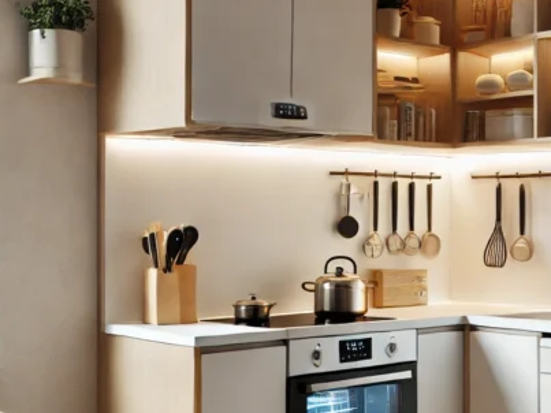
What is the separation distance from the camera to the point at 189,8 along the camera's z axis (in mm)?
3323

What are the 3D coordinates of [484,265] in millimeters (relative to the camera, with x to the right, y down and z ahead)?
(899, 256, 4530)

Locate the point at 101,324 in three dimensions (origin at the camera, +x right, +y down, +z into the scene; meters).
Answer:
(-0.57, 0.40, 3.68)

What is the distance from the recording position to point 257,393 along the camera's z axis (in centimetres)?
336

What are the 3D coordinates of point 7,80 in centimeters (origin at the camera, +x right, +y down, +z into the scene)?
(-83, -39, 351)

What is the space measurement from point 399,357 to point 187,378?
82 centimetres

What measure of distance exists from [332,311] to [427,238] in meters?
0.89

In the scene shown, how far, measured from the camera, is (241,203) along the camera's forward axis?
4.03 m

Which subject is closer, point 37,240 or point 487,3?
point 37,240

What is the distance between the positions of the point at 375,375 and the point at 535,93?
125cm

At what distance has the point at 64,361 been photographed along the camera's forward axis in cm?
362

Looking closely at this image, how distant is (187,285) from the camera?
144 inches

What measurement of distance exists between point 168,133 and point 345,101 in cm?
62

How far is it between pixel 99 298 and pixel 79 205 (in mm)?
316

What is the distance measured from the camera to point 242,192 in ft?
13.2

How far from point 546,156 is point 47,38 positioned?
202 cm

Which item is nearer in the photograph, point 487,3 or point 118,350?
point 118,350

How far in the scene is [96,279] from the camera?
3.68 meters

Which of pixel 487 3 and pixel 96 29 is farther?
pixel 487 3

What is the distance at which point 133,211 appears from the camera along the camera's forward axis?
12.3 feet

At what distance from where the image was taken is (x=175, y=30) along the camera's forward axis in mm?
3354
